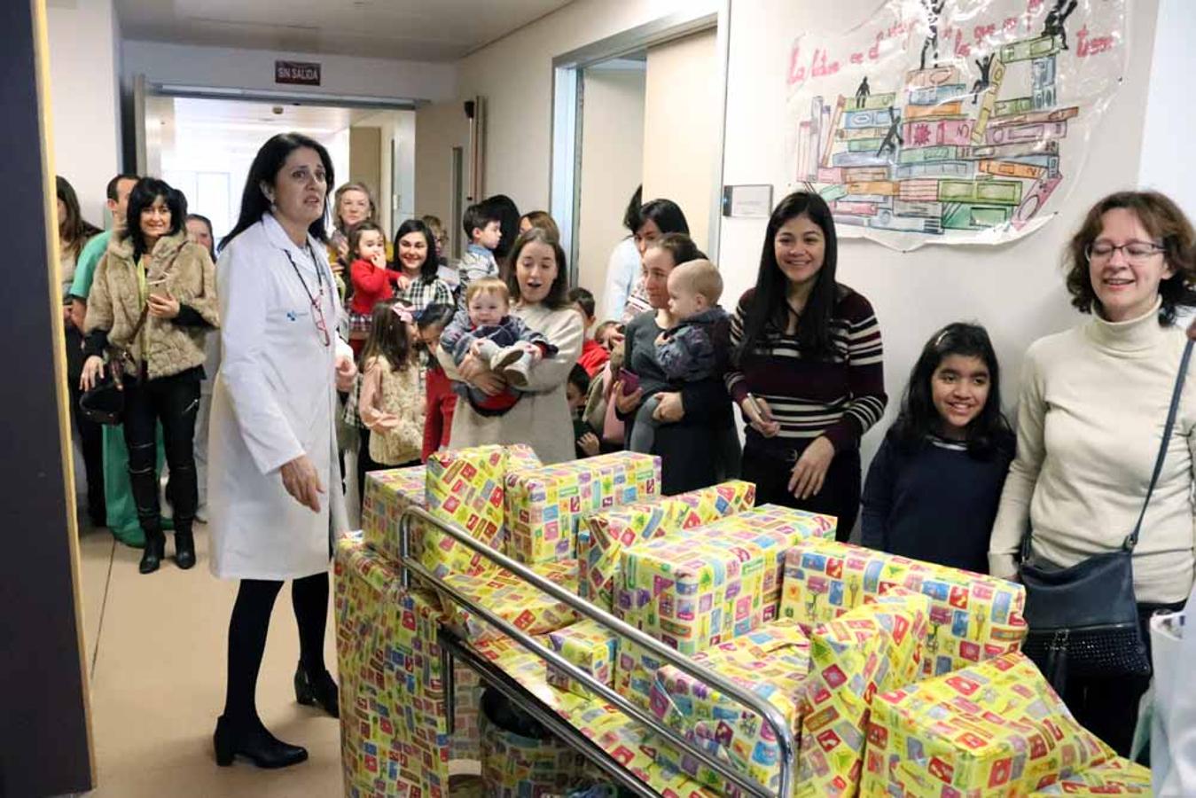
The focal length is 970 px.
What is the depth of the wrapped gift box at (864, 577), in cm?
124.0
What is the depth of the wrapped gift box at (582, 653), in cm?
133.6
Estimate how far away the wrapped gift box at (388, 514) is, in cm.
185.8
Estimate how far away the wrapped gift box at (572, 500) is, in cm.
160.5
